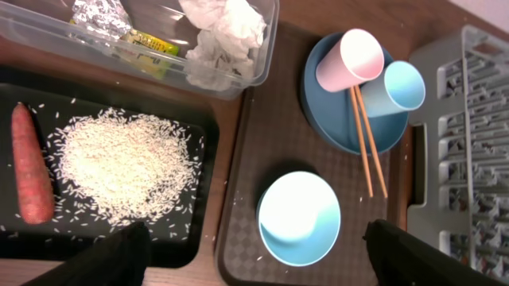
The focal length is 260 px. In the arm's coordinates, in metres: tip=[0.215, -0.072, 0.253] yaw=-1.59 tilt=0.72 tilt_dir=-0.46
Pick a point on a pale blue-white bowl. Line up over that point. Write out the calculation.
Pale blue-white bowl: at (299, 213)
Spot straight below the gripper: (185, 202)
Offset right in the image ~ 0.163 m
Offset up in the image ~ -0.018 m
Image right, in the arm's axes = (cos(yaw), sin(yaw)) = (cos(-1.59), sin(-1.59)) = (-0.019, -1.000)
Image up, in the arm's axes = (-sin(yaw), cos(yaw)) = (1.000, -0.019)
Move = offset right * image right + offset up * image up = 0.163 * (-0.019, -1.000) + (-0.018) * (1.000, -0.019) = (-0.021, -0.163) m
New position = tip + move = (0.215, -0.072) + (-0.021, -0.163) = (0.194, -0.235) m
Length of the move = sqrt((-0.021)**2 + (-0.163)**2) = 0.164 m
Already lined up (within 0.02 m)? 0.164 >= 0.02, so no
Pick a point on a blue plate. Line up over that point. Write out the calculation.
Blue plate: at (326, 106)
Spot straight below the gripper: (185, 202)
Offset right in the image ~ 0.218 m
Offset up in the image ~ 0.153 m
Image right, in the arm's axes = (cos(yaw), sin(yaw)) = (cos(-1.59), sin(-1.59)) = (-0.019, -1.000)
Image up, in the arm's axes = (-sin(yaw), cos(yaw)) = (1.000, -0.019)
Move = offset right * image right + offset up * image up = 0.218 * (-0.019, -1.000) + 0.153 * (1.000, -0.019) = (0.149, -0.221) m
New position = tip + move = (0.215, -0.072) + (0.149, -0.221) = (0.364, -0.293) m
Length of the move = sqrt(0.149**2 + (-0.221)**2) = 0.267 m
Already lined up (within 0.02 m)? 0.267 >= 0.02, so no
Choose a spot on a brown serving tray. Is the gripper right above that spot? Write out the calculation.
Brown serving tray: at (280, 148)
Spot straight below the gripper: (185, 202)
Offset right in the image ~ 0.136 m
Offset up in the image ~ 0.079 m
Image right, in the arm's axes = (cos(yaw), sin(yaw)) = (cos(-1.59), sin(-1.59)) = (-0.019, -1.000)
Image up, in the arm's axes = (-sin(yaw), cos(yaw)) = (1.000, -0.019)
Move = offset right * image right + offset up * image up = 0.136 * (-0.019, -1.000) + 0.079 * (1.000, -0.019) = (0.076, -0.138) m
New position = tip + move = (0.215, -0.072) + (0.076, -0.138) = (0.291, -0.210) m
Length of the move = sqrt(0.076**2 + (-0.138)**2) = 0.158 m
Lined up (within 0.02 m)? 0.158 >= 0.02, so no
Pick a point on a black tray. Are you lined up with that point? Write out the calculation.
Black tray: at (27, 87)
Spot straight below the gripper: (185, 202)
Offset right in the image ~ -0.186 m
Offset up in the image ~ 0.130 m
Image right, in the arm's axes = (cos(yaw), sin(yaw)) = (cos(-1.59), sin(-1.59)) = (-0.019, -1.000)
Image up, in the arm's axes = (-sin(yaw), cos(yaw)) = (1.000, -0.019)
Move = offset right * image right + offset up * image up = -0.186 * (-0.019, -1.000) + 0.130 * (1.000, -0.019) = (0.134, 0.184) m
New position = tip + move = (0.215, -0.072) + (0.134, 0.184) = (0.349, 0.112) m
Length of the move = sqrt(0.134**2 + 0.184**2) = 0.228 m
Lined up (within 0.02 m)? 0.228 >= 0.02, so no
